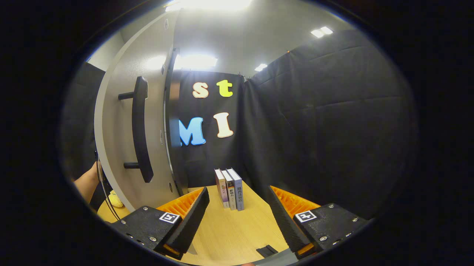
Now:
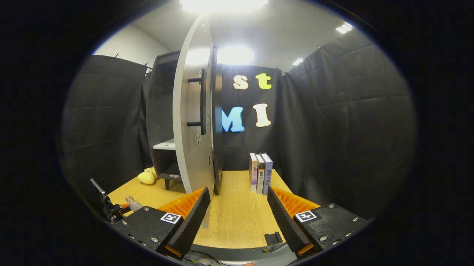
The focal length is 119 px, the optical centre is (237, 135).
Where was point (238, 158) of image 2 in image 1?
[202, 173]
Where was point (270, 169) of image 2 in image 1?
[239, 186]
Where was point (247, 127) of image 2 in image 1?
[208, 139]
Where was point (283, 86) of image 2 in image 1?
[245, 93]
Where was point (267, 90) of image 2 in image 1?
[228, 98]
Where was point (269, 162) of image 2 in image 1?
[238, 179]
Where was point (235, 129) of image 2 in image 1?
[196, 141]
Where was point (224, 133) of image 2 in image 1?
[184, 147]
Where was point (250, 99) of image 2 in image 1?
[210, 108]
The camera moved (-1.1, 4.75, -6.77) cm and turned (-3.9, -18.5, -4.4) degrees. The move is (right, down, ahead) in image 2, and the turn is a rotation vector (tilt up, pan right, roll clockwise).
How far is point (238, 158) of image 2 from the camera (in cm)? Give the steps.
Match in image 1: (202, 173)
Lens distortion: too large to triangulate
Depth by eye ≈ 117.0 cm
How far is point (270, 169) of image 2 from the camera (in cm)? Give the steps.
Match in image 1: (239, 186)
Lens distortion: too large to triangulate
Depth by eye ≈ 56.5 cm
